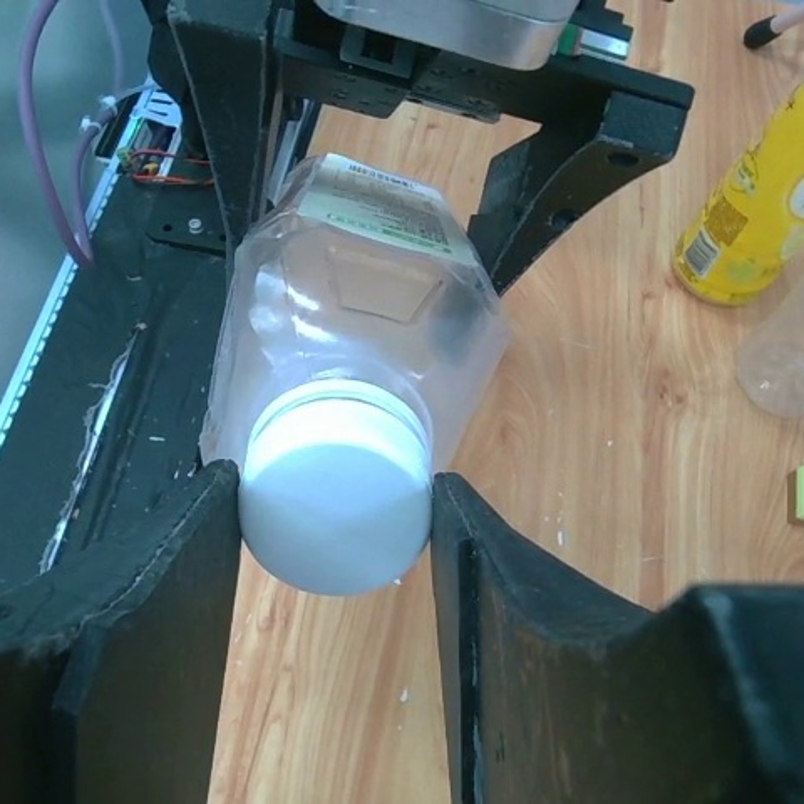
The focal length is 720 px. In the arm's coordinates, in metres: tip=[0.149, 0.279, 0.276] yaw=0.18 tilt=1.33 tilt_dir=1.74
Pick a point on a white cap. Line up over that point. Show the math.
White cap: pixel (334, 489)
Spot straight below the gripper: (335, 484)
Offset right in the picture ~ -0.001 m
Offset up in the picture ~ -0.005 m
Picture right, in the arm's axes = (cos(yaw), sin(yaw)) = (cos(0.18), sin(0.18)) = (0.984, 0.179)
Picture up, in the arm's axes = (-sin(yaw), cos(yaw)) = (-0.179, 0.984)
Move = offset right * picture right + offset up * picture up = -0.001 * (0.984, 0.179) + (-0.005) * (-0.179, 0.984) = (0.000, -0.005) m
Target = tip + move = (0.149, 0.279) + (0.000, -0.005) = (0.149, 0.274) m
Length of the move = sqrt(0.000**2 + (-0.005)**2) = 0.005 m
Lined up already (within 0.02 m)? 0.005 < 0.02, so yes
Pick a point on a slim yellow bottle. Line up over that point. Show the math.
Slim yellow bottle: pixel (793, 175)
Spot straight below the gripper: (335, 484)
Offset right in the picture ~ 0.245 m
Offset up in the picture ~ 0.230 m
Picture right, in the arm's axes = (cos(yaw), sin(yaw)) = (cos(0.18), sin(0.18)) = (0.984, 0.179)
Picture up, in the arm's axes = (-sin(yaw), cos(yaw)) = (-0.179, 0.984)
Move = offset right * picture right + offset up * picture up = 0.245 * (0.984, 0.179) + 0.230 * (-0.179, 0.984) = (0.200, 0.270) m
Target = tip + move = (0.149, 0.279) + (0.200, 0.270) = (0.349, 0.549) m
Length of the move = sqrt(0.200**2 + 0.270**2) = 0.336 m
Lined up already (within 0.02 m)? 0.336 >= 0.02, so no
